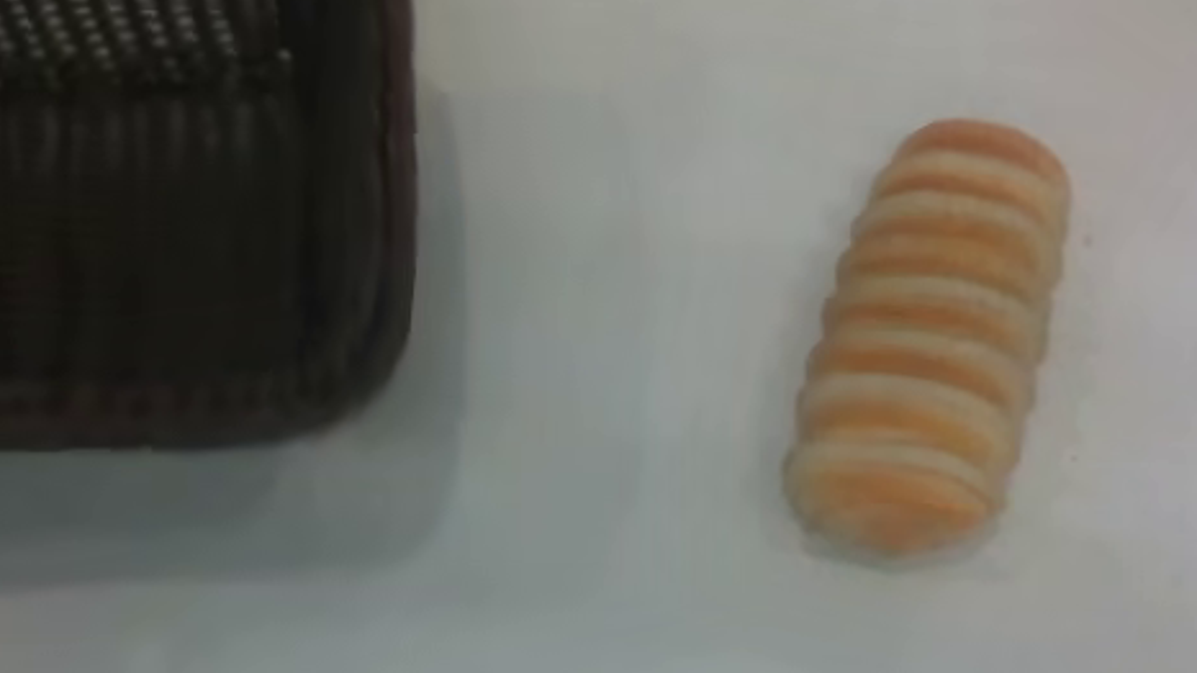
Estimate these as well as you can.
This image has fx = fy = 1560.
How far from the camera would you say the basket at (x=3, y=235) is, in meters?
0.537 meters

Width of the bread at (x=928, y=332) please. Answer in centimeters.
6.4 centimeters

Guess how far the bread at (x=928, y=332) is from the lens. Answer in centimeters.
45.5 centimeters

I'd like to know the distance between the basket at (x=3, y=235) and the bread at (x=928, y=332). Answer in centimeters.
30.5 centimeters

